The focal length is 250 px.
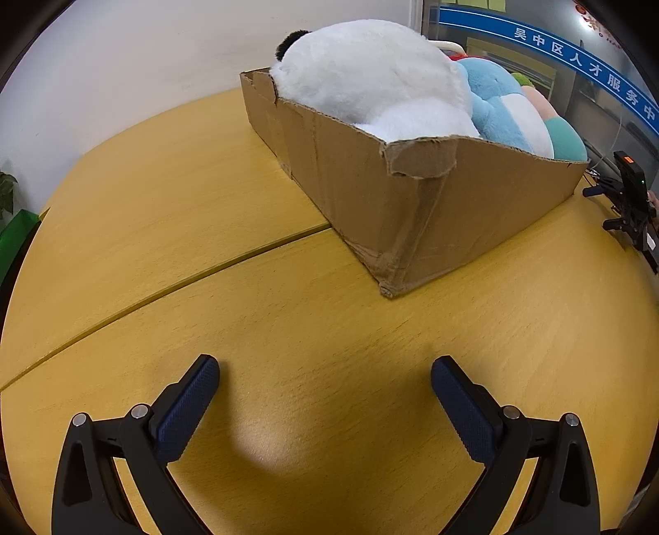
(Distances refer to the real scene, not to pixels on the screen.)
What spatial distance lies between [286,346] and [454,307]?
0.096 metres

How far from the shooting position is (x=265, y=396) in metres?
0.105

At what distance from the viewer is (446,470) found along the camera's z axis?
0.269ft

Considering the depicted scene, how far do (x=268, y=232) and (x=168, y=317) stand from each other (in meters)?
0.086

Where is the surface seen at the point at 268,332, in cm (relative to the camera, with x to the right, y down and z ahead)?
(-2.9, 2.4, 12.5)

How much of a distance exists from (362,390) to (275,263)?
0.090 metres

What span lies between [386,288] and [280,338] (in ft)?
0.201

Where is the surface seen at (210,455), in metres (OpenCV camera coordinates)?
(-0.052, 0.076, 0.086)

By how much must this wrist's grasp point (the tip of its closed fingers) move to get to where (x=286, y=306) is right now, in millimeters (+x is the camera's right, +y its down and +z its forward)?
(-21, -24, 4)

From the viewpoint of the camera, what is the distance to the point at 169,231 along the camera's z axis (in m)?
0.172

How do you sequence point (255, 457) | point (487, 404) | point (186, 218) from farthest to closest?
1. point (186, 218)
2. point (255, 457)
3. point (487, 404)

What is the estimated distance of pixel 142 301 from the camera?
0.134m

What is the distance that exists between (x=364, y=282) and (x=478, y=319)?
2.85 inches

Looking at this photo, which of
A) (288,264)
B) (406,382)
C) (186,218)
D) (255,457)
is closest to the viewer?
(255,457)

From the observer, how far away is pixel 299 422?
9.8 cm

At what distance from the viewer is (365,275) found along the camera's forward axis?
146mm

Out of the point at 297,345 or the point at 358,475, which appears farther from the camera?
the point at 297,345

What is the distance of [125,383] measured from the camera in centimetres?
10.1

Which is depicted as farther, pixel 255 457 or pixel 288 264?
pixel 288 264

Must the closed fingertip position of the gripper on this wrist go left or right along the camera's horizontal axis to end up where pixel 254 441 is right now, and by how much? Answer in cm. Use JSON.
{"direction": "left", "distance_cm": 3.1}

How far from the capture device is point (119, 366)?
10.7cm

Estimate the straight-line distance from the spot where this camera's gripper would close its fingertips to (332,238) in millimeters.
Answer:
74

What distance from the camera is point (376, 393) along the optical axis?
106 millimetres

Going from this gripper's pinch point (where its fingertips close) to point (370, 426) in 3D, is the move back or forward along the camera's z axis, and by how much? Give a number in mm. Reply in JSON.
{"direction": "back", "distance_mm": 34}

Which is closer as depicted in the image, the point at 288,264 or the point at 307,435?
the point at 307,435

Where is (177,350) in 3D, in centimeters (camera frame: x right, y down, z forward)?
(-8.0, 3.5, 11.7)

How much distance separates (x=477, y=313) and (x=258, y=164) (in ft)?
0.765
